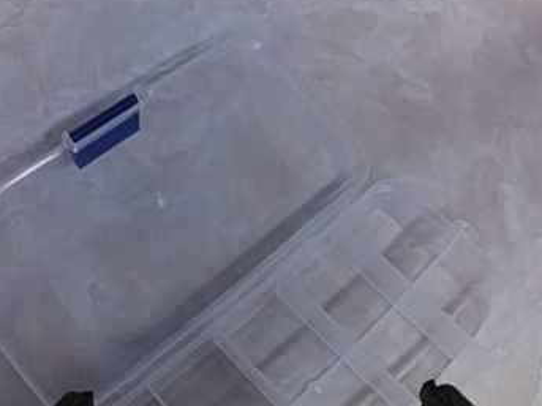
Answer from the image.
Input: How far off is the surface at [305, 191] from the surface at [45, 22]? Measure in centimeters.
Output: 13.0 centimeters.
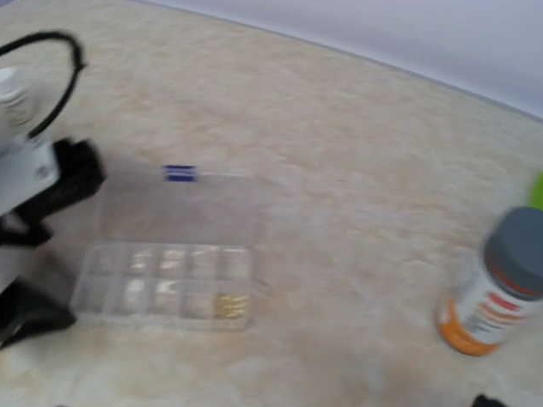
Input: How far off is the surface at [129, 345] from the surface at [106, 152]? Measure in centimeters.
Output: 21.0 centimeters.
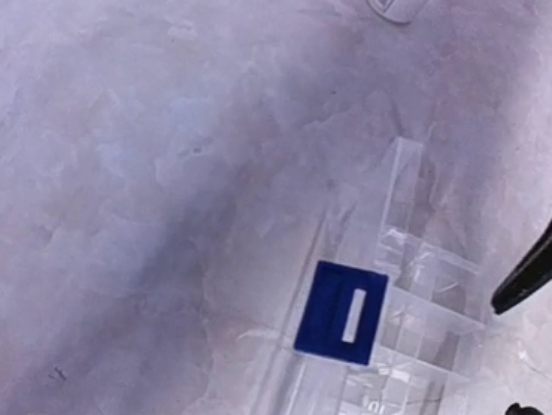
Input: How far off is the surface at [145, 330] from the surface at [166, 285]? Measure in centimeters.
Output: 2.0 centimeters.
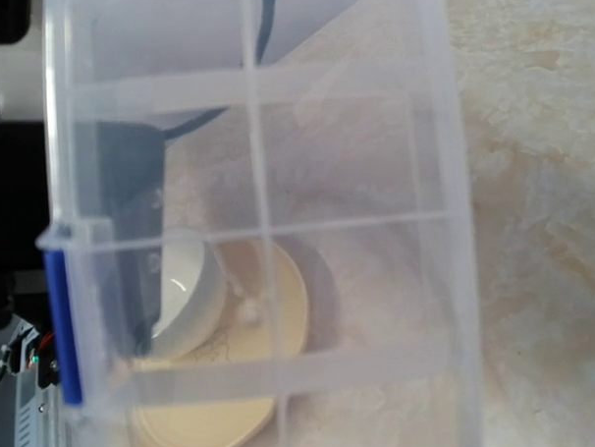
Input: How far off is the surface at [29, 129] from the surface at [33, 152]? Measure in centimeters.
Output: 0.8 centimeters.
